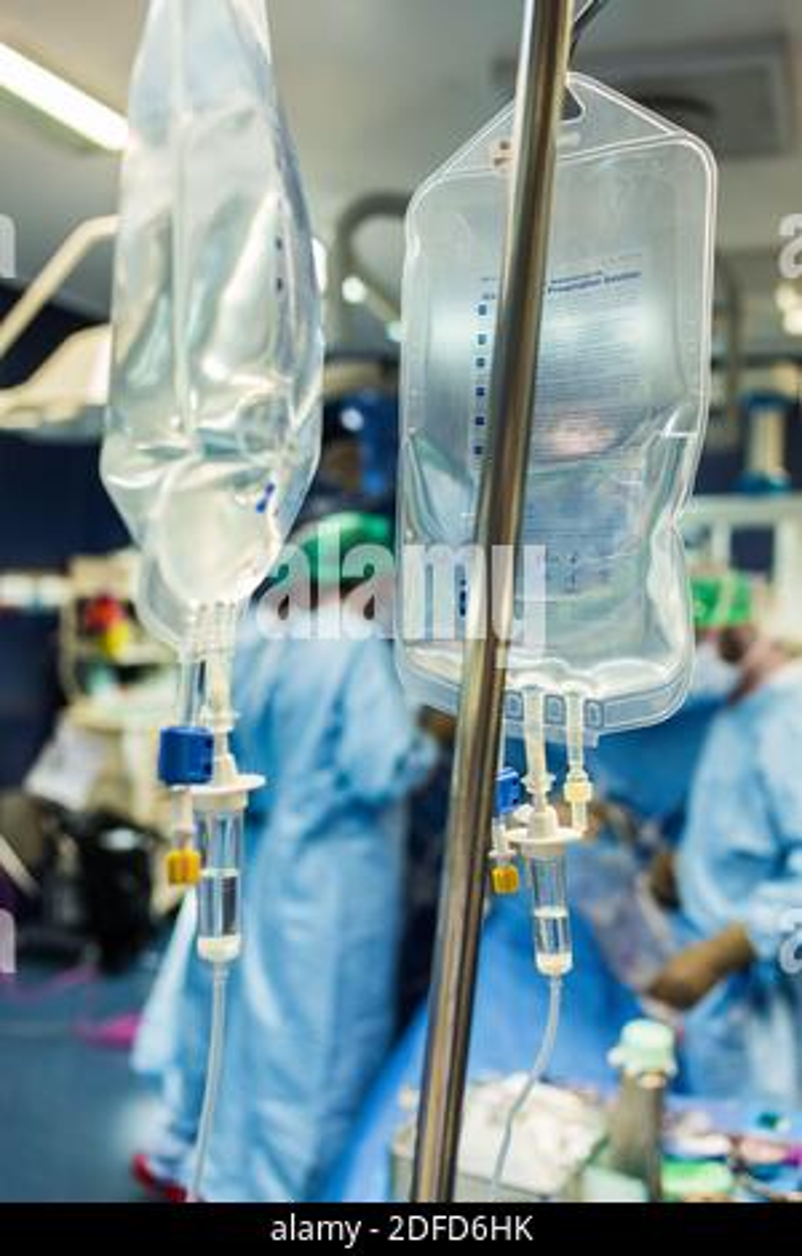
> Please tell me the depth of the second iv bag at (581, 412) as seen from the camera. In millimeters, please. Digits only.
812
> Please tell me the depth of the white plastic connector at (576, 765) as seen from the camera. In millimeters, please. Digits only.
805
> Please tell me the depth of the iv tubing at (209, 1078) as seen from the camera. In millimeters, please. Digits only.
818
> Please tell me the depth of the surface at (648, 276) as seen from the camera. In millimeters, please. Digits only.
794
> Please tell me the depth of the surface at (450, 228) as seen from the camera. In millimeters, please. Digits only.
857
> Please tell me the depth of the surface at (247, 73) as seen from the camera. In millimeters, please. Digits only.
803
